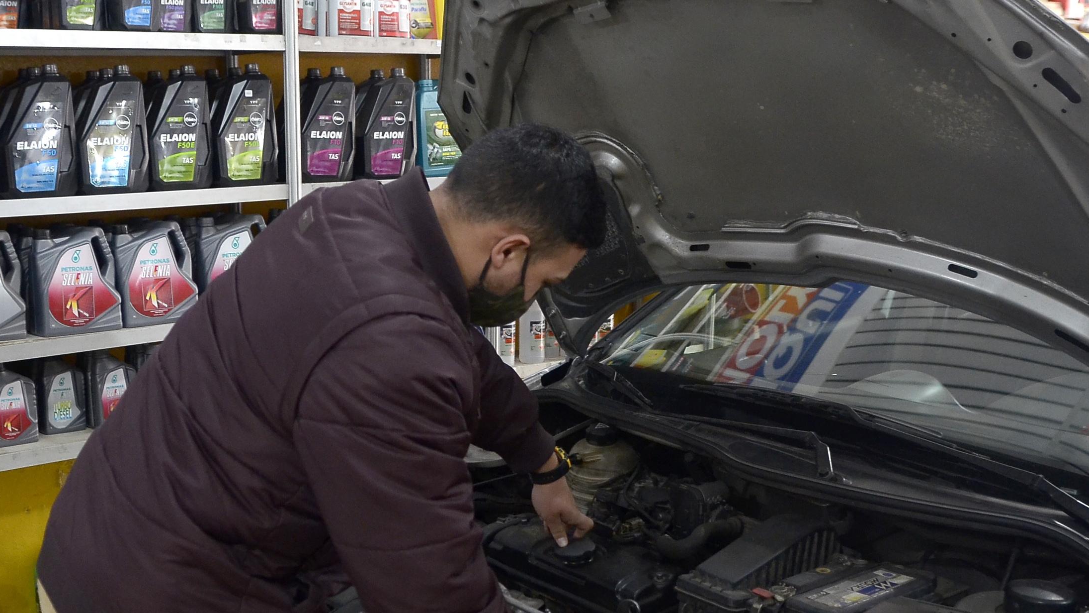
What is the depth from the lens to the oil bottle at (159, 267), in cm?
390.2
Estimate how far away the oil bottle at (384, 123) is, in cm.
430.5
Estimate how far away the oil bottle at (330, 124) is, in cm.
418.4
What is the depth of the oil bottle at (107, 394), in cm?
393.6
